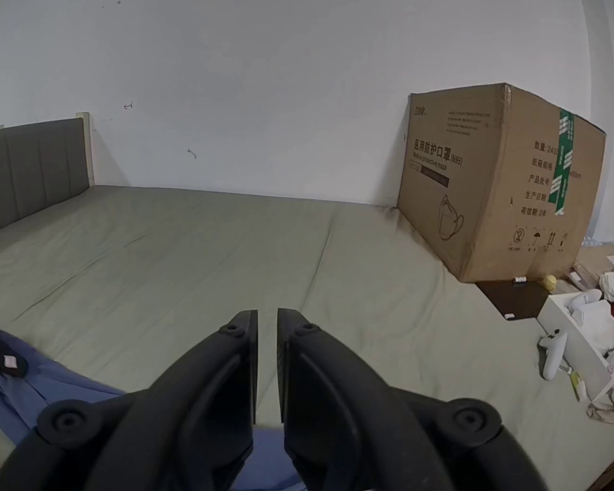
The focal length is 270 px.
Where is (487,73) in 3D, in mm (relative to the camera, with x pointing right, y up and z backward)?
(867, 722, -897)

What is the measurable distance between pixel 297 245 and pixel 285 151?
50.6 cm

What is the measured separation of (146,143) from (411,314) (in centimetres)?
121.2

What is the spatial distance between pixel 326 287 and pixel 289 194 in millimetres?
657

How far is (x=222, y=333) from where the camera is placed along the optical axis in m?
0.091

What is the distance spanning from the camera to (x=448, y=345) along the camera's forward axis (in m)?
0.445

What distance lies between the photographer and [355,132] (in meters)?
1.034

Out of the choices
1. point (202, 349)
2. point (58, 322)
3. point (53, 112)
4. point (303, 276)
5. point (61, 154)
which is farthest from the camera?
point (53, 112)

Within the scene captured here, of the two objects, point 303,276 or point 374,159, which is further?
point 374,159

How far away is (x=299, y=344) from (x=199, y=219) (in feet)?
2.699

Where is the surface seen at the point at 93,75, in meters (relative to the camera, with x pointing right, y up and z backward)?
(-1.017, 0.792, -0.829)

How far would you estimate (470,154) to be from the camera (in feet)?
2.031

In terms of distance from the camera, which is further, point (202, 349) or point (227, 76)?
point (227, 76)

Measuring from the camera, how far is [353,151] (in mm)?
1070

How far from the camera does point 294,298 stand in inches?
21.00

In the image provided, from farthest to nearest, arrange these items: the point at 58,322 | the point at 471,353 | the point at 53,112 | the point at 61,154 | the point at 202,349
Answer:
1. the point at 53,112
2. the point at 61,154
3. the point at 471,353
4. the point at 58,322
5. the point at 202,349

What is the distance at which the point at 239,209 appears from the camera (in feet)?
3.098

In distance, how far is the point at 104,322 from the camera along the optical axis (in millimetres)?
370

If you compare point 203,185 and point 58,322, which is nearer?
point 58,322

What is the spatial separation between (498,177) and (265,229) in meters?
0.656

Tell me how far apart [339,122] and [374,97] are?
7.12 inches

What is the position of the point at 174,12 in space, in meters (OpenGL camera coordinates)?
(-0.533, 0.977, -0.743)

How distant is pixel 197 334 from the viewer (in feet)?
1.331
